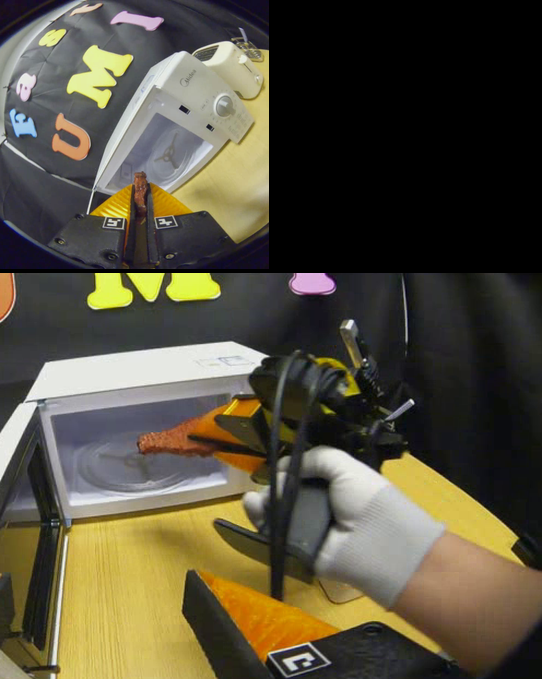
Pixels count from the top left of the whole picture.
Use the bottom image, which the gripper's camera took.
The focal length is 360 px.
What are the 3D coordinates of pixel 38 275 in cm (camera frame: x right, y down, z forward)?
(-47.6, -52.5, 53.4)

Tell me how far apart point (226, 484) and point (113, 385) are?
0.858 feet

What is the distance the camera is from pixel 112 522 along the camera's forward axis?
0.510m

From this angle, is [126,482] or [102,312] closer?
[126,482]

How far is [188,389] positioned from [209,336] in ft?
1.552

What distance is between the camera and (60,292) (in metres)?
0.584

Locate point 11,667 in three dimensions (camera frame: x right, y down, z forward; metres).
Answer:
(-0.165, 0.180, 0.175)

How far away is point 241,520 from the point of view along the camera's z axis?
56.0cm

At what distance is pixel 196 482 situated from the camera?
0.566 metres

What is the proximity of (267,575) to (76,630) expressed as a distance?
10.07 inches

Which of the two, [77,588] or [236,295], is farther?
[236,295]

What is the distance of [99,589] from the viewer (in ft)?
1.286

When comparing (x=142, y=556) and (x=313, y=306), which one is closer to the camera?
(x=142, y=556)

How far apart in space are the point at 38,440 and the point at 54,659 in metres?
0.307

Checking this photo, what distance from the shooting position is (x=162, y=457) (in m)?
0.611

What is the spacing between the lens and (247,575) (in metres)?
0.462

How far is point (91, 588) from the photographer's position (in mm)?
390

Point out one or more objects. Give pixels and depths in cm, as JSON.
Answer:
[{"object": "wooden table", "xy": [119, 653], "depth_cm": 32.0}, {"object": "white microwave oven", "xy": [147, 368], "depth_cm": 49.1}]
